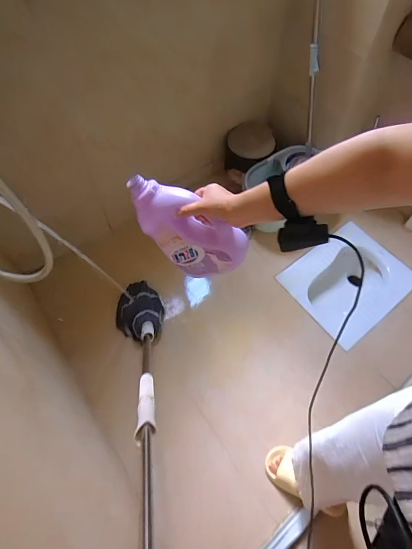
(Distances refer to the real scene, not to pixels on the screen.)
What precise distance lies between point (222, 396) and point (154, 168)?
37.98 inches

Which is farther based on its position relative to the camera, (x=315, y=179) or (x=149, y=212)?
(x=149, y=212)

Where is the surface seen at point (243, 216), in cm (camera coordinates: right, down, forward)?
(5.8, -9.0, 51.2)

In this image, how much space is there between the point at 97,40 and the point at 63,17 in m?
0.12

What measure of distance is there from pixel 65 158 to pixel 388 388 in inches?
56.38

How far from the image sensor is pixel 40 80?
1.02m

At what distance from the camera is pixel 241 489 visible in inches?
44.83

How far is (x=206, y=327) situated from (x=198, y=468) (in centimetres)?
46.7

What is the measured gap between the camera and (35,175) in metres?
1.19

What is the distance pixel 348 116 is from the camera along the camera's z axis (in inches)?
50.51

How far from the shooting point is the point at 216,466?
117.4cm

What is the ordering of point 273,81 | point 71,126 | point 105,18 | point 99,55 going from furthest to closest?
point 273,81 > point 71,126 > point 99,55 > point 105,18

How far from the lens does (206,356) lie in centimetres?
136.0

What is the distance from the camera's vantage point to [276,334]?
4.631 feet

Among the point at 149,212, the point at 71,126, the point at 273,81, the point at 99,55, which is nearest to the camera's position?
the point at 149,212

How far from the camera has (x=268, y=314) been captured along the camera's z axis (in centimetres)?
144.4

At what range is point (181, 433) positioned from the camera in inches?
47.86

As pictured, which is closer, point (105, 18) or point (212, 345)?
point (105, 18)

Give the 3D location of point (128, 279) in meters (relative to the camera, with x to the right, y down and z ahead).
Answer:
(-0.332, 0.014, 1.522)

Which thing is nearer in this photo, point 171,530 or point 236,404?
point 171,530

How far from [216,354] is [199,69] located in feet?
3.68

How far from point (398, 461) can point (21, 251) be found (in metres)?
1.11

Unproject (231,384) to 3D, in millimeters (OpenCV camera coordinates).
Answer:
(99, 394, 1319)
